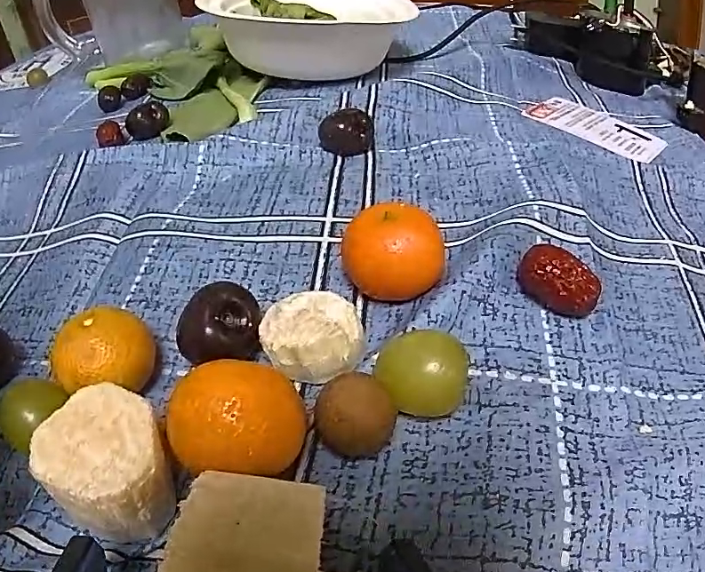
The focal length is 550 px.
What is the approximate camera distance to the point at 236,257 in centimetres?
21.0

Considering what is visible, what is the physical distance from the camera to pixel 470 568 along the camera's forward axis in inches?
4.53

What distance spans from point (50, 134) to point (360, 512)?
14.30 inches

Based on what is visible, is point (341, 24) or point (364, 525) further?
point (341, 24)

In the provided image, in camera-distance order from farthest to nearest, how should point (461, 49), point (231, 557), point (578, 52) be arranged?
point (461, 49)
point (578, 52)
point (231, 557)

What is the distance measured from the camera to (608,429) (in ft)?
0.48

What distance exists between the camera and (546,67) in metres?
0.39

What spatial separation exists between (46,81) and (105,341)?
47.1 cm

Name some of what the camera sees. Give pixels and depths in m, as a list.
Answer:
- kiwi (355,414): 0.131 m
- red date (559,278): 0.176 m
- cut sugarcane chunk (241,560): 0.088 m
- dark plum (219,322): 0.158 m
- white bowl (306,25): 0.304 m

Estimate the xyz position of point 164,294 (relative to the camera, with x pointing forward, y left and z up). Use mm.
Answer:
(196, 70, -2)

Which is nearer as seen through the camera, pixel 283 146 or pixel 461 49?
pixel 283 146

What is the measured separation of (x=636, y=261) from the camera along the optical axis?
20.7 cm

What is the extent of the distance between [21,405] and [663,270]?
0.24m

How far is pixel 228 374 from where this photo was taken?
128 mm

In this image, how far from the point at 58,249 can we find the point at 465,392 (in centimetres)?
19.1

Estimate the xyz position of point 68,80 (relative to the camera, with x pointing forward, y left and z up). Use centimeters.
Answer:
(46.3, 26.3, 21.9)

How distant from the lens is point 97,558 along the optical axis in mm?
89

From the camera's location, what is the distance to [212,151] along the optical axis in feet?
0.92
